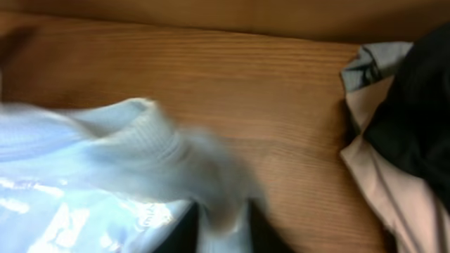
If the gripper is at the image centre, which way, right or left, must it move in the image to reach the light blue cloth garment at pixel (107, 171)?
left

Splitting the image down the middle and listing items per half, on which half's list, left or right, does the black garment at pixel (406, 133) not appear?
left

